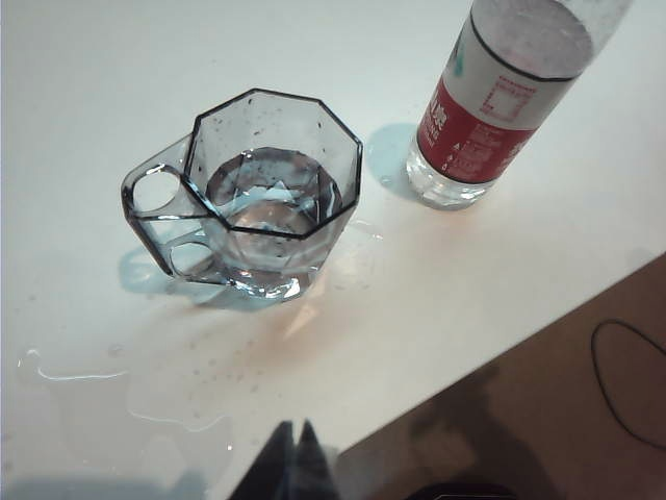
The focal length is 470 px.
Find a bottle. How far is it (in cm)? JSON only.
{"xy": [521, 51], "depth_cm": 22.5}
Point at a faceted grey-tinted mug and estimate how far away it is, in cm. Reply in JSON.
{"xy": [244, 205], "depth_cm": 29.4}
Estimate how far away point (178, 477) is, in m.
0.24
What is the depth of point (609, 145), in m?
0.39
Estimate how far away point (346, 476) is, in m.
0.25
